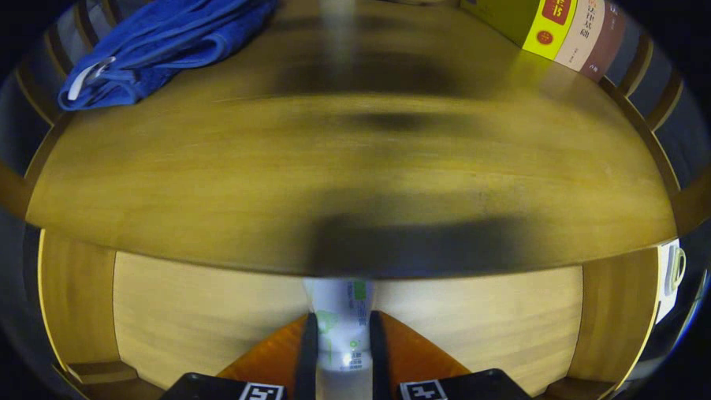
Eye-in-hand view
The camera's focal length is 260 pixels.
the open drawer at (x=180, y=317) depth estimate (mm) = 160
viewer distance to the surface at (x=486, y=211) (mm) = 80
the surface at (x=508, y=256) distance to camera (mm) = 73
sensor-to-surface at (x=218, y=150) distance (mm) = 92
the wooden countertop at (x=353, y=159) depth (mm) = 88
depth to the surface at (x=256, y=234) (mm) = 76
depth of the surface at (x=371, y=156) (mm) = 89
